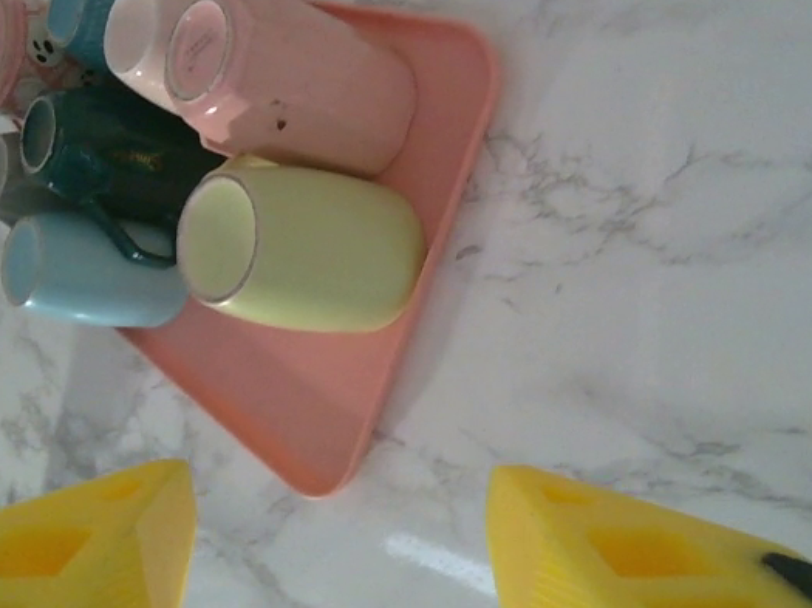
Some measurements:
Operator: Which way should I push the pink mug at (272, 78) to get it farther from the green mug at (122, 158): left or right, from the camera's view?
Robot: right
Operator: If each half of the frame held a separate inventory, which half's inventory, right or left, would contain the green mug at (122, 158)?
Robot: left
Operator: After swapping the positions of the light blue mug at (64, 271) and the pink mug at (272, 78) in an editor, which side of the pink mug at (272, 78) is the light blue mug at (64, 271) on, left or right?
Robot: right
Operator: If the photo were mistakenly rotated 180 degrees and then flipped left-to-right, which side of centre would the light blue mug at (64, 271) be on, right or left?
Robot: left
